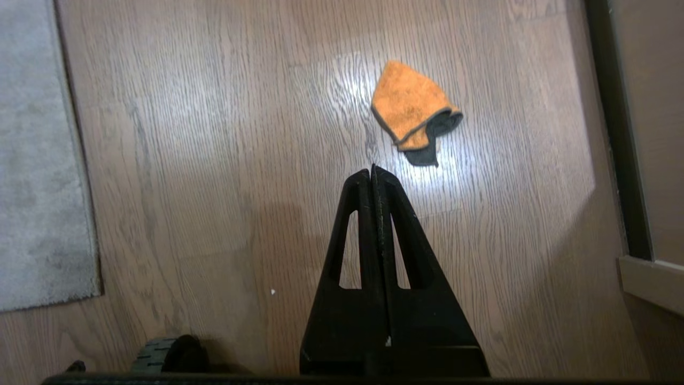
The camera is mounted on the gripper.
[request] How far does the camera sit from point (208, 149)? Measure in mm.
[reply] about 609 millimeters
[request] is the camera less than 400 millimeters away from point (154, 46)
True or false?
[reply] false
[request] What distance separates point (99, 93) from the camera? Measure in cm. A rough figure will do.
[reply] about 62 centimeters
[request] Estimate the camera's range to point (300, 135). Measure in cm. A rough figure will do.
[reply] about 60 centimeters
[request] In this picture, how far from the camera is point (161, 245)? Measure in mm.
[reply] about 612 millimeters
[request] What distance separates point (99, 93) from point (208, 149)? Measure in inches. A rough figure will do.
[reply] about 9 inches
